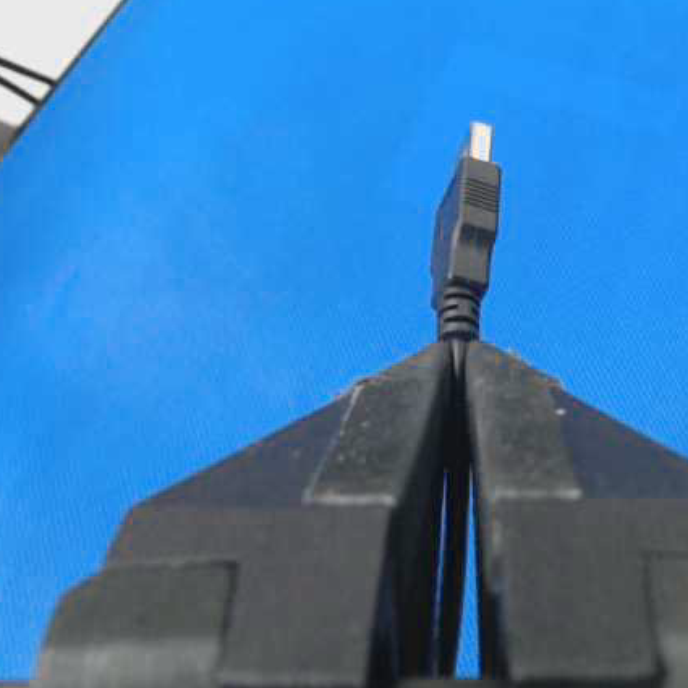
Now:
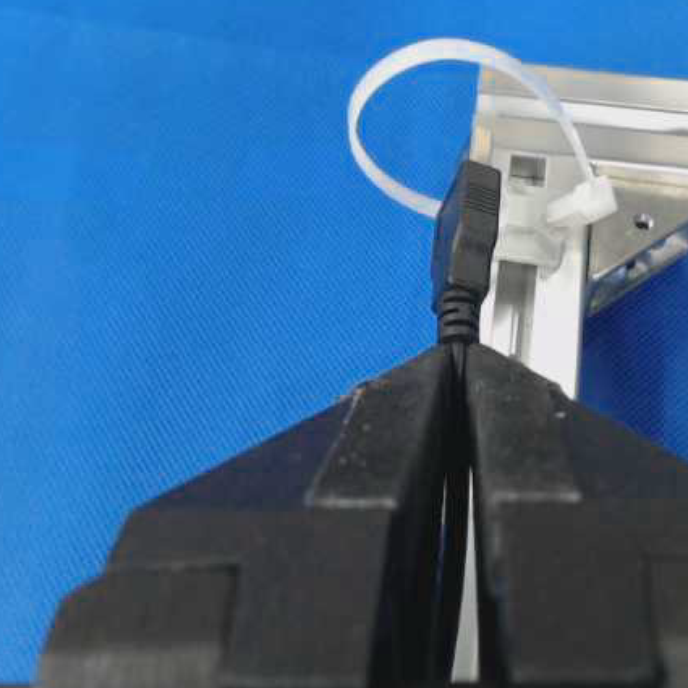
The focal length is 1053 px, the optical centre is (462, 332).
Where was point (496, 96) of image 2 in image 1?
out of view
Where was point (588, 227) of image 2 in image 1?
out of view
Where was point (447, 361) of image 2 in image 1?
on the gripper
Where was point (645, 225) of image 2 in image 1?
out of view
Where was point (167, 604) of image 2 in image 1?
on the gripper
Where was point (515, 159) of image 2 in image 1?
out of view
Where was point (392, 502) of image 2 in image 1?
on the gripper
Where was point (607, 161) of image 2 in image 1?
out of view
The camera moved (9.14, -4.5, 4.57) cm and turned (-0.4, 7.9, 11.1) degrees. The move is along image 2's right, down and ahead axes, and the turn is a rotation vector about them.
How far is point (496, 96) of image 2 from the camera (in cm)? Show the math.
In image 1: out of view, so can't triangulate
Estimated depth ≈ 23.1 cm
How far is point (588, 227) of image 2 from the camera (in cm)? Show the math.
In image 1: out of view, so can't triangulate
Estimated depth ≈ 21.7 cm
